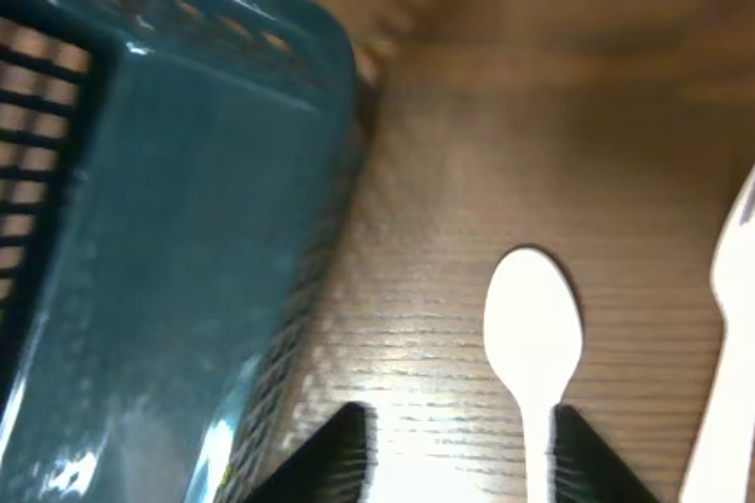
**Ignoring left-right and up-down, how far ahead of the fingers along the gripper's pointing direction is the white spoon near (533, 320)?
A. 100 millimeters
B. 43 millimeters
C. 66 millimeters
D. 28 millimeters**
A

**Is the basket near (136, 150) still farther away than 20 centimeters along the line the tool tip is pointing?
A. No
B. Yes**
A

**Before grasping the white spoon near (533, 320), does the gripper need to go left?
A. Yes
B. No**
B

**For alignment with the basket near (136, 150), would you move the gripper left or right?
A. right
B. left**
B

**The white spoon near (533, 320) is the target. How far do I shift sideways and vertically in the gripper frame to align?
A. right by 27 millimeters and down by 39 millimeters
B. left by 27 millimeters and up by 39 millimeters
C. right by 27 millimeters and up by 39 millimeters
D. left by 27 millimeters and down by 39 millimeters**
A

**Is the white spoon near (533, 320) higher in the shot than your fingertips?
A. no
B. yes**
B

